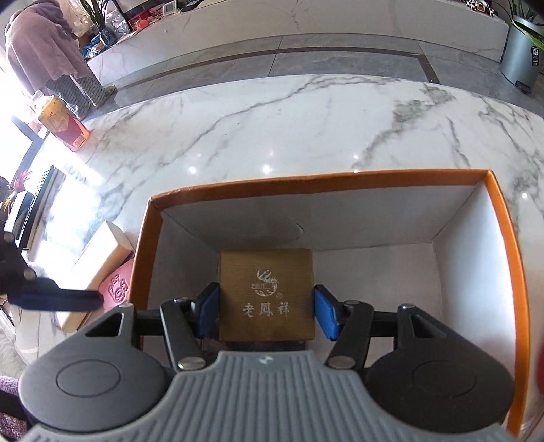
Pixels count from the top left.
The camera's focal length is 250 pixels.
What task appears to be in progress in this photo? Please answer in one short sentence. The gripper appears to be placing an item into an open box or taking it out.
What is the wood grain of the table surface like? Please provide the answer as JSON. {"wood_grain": null, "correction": "The table surface is not wood-grained; it has a white marble pattern with grey veins."}
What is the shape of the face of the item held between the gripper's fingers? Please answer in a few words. Roughly square.
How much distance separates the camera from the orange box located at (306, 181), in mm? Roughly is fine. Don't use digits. One hundred twenty-eight millimetres.
